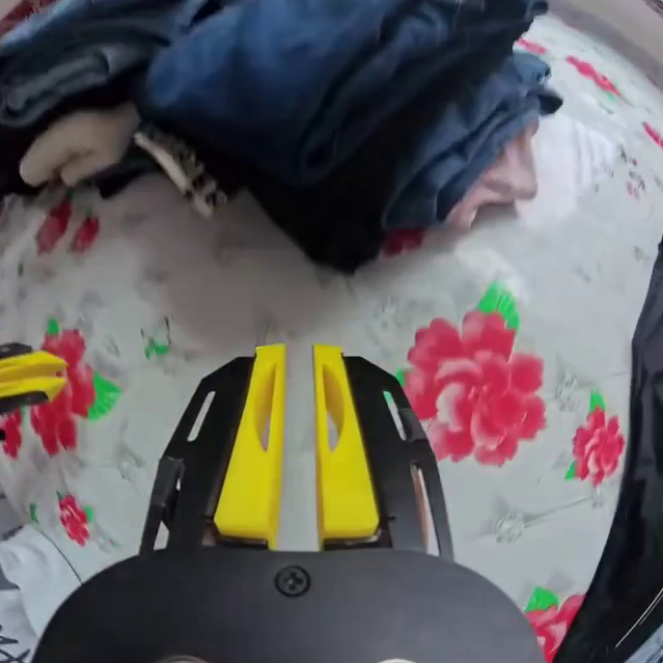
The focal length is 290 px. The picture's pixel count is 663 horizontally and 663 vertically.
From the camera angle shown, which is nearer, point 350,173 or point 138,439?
point 350,173

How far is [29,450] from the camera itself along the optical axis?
25.7 cm

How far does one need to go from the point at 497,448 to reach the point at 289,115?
289 mm

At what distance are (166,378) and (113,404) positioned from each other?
84 mm

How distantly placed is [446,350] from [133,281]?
0.347m

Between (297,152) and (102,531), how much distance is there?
17.10 inches

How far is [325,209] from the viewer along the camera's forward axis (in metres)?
0.199

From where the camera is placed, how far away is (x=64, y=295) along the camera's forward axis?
0.315m

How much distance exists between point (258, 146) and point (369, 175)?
0.078 m

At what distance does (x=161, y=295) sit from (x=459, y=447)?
1.080ft

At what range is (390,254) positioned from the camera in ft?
0.859

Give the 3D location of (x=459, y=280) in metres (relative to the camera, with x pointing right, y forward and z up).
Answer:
(0.114, 0.249, 0.046)

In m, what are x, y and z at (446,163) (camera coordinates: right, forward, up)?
(0.088, 0.191, 0.123)

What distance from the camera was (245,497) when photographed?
0.060m

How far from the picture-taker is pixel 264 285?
0.885ft

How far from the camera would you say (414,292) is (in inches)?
9.89

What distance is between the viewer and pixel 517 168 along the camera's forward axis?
0.750 feet

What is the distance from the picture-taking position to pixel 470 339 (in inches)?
9.32

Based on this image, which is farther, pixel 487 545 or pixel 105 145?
pixel 105 145

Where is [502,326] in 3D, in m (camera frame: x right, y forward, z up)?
(0.150, 0.236, 0.007)

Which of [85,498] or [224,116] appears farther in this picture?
[85,498]
